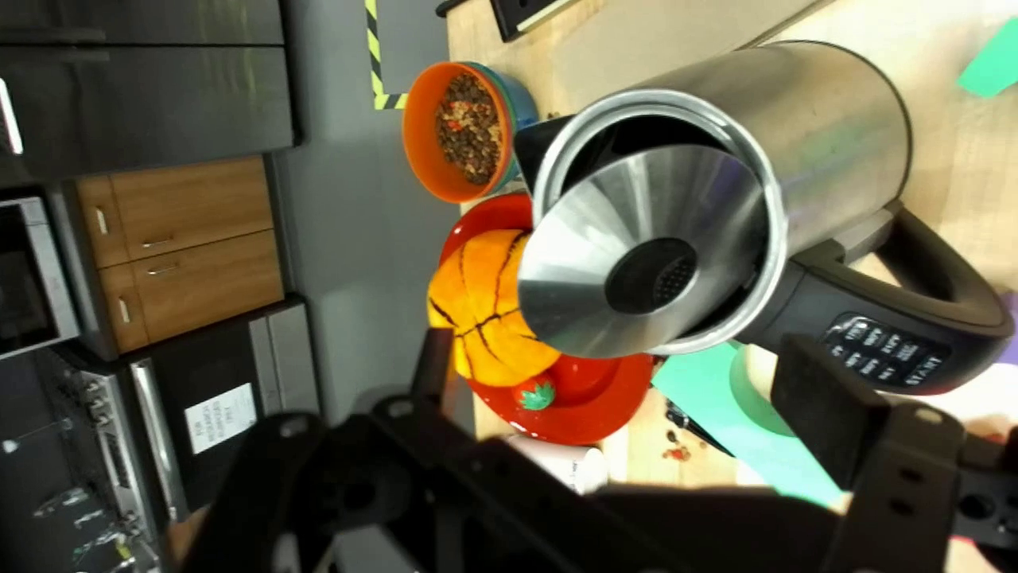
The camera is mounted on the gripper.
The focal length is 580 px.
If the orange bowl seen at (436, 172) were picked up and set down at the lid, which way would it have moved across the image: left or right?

right

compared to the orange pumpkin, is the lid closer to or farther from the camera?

closer

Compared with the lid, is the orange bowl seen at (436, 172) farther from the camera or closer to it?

farther

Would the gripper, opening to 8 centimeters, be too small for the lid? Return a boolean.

True

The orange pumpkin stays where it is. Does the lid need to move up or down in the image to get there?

down

